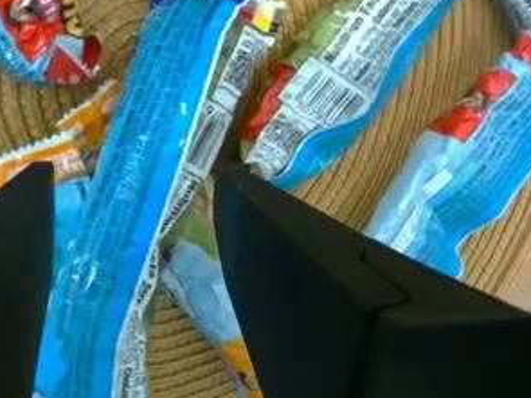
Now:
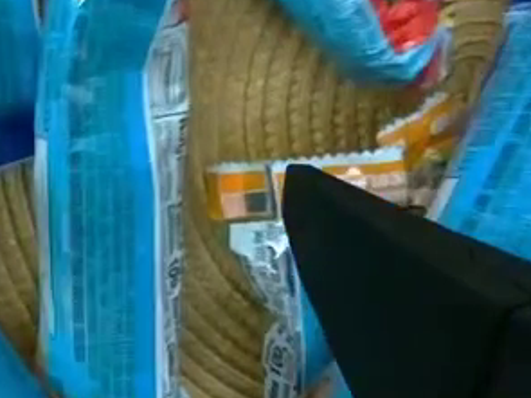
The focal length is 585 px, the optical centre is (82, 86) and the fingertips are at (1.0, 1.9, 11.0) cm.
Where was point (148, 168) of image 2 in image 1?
out of view
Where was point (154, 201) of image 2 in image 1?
out of view
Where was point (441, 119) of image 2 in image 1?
[112, 100]
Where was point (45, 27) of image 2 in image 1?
out of view
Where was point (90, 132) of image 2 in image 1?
out of view
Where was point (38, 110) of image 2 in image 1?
out of view
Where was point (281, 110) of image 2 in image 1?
out of view
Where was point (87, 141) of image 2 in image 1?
out of view
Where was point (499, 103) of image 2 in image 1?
[128, 83]
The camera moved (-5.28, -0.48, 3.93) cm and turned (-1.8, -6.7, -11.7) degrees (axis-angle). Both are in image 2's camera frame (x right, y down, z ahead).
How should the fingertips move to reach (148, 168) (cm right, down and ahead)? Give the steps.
In image 1: out of view, so can't triangulate
Estimated depth ≈ 11.8 cm
Right of the camera = (x - centre x) · depth / focal length = (148 - 82) · 11.8 / 585 = 1.3 cm
Down from the camera = (y - centre y) · depth / focal length = (168 - 86) · 11.8 / 585 = 1.7 cm
Offset = (right, down, depth) - fingertips = (1.3, 1.7, 11.8) - (1.0, 1.9, 11.0) = (0.3, -0.2, 0.8) cm
Would the fingertips close on that exact spot? maybe
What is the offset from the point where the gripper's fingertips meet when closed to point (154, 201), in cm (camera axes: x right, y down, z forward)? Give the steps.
In image 1: out of view, so can't triangulate
Estimated depth ≈ 11.9 cm
Right of the camera = (x - centre x) · depth / focal length = (154 - 82) · 11.9 / 585 = 1.5 cm
Down from the camera = (y - centre y) · depth / focal length = (201 - 86) · 11.9 / 585 = 2.3 cm
Offset = (right, down, depth) - fingertips = (1.5, 2.3, 11.9) - (1.0, 1.9, 11.0) = (0.5, 0.4, 0.9) cm
Would the fingertips close on that exact spot? maybe
